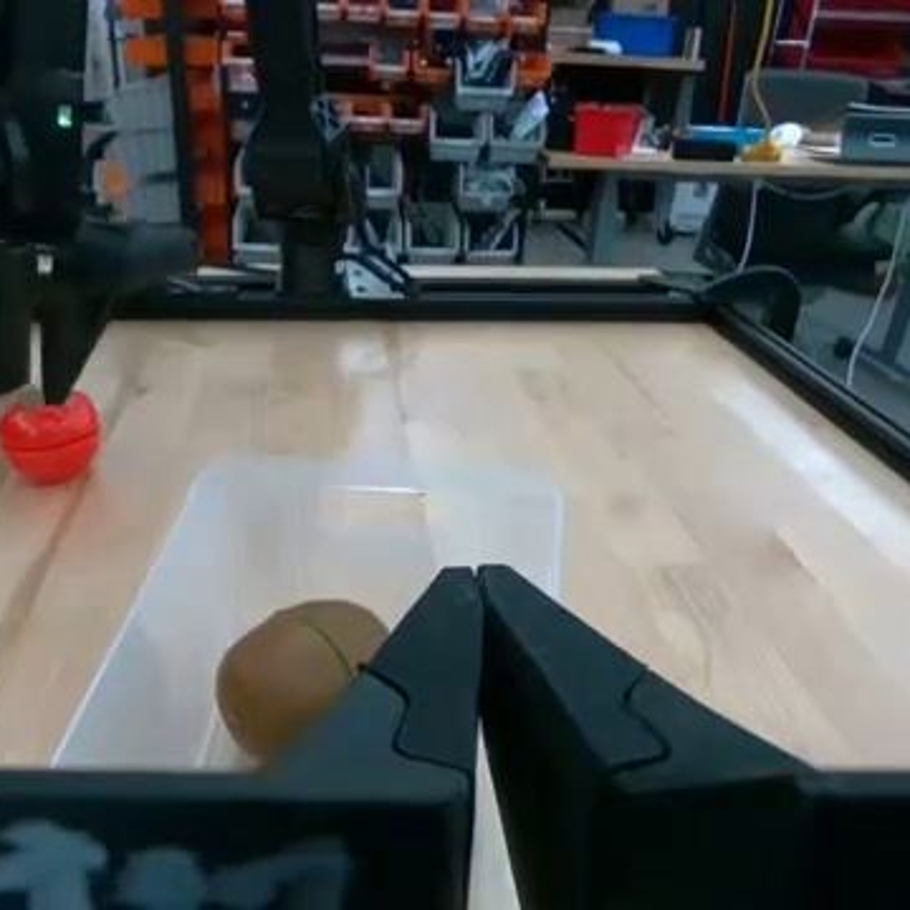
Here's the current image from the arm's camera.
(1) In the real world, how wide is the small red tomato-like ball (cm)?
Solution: around 5.1 cm
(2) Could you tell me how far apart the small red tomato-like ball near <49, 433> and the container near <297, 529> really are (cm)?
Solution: around 14.5 cm
